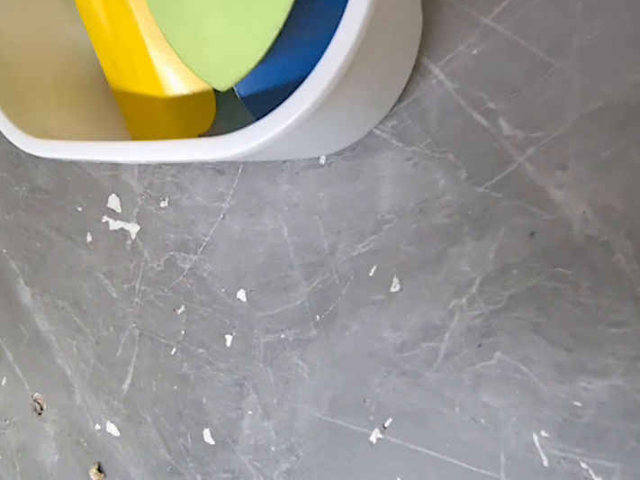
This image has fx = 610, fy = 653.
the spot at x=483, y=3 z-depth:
206 mm
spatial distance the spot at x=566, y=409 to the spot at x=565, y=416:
2 mm
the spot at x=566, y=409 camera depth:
186 mm
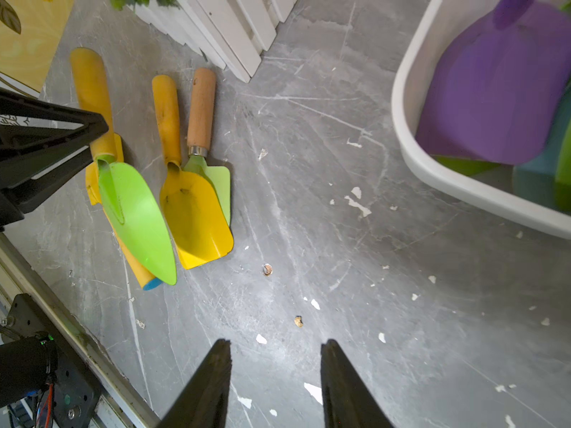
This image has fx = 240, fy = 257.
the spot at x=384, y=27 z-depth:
214 mm
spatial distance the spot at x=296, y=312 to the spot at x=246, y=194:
112 mm
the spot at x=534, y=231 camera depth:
171 mm
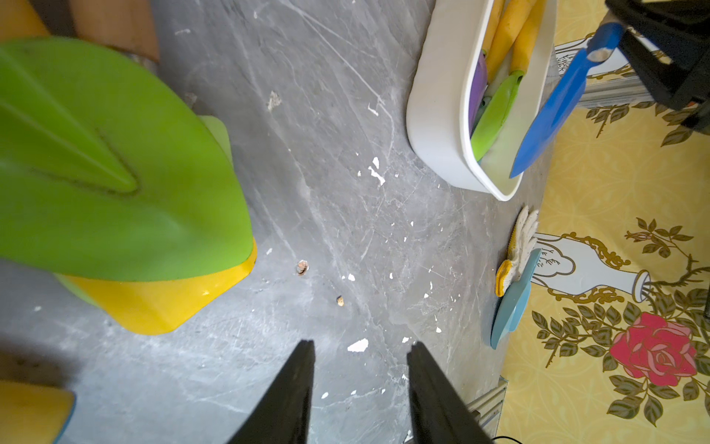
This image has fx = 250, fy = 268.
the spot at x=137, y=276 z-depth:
100 mm
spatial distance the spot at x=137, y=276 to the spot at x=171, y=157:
48 mm
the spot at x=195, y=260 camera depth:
115 mm
